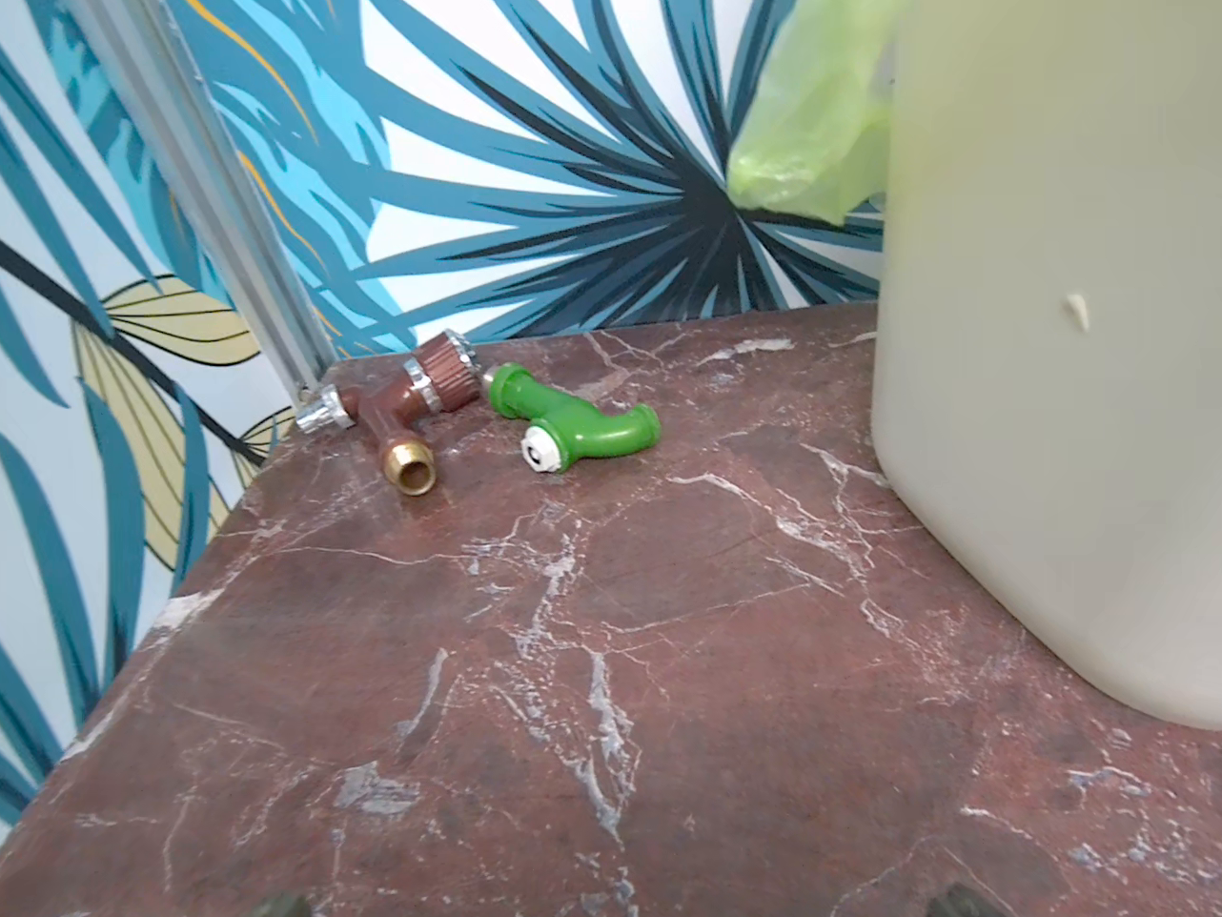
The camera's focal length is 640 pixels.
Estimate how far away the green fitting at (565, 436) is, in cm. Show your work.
Actual span: about 3.8 cm
Endpoints: (554, 472), (578, 397)
Span in pixels = sqrt((578 - 554)^2 + (472 - 397)^2) = 79 px
Depth = focal length * actual span / span in pixels = 640 * 3.8 / 79 = 30.8 cm
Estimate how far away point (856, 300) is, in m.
0.425
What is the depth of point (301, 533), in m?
0.330
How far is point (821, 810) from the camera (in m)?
0.197
